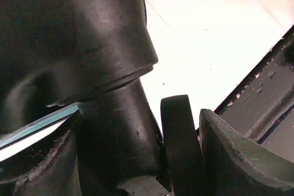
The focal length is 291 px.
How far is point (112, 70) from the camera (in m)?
0.105
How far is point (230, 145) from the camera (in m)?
0.095
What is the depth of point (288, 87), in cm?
34.1
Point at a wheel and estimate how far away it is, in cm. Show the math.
Pixel: (183, 167)
Opposite edges: (167, 161), (201, 153)
Apparent size = sqrt((201 - 167)^2 + (161 - 153)^2) = 35 px
Physical size ≈ 1.4 cm
Distance from the camera = focal length * physical size / apparent size = 291 * 1.4 / 35 = 11.6 cm
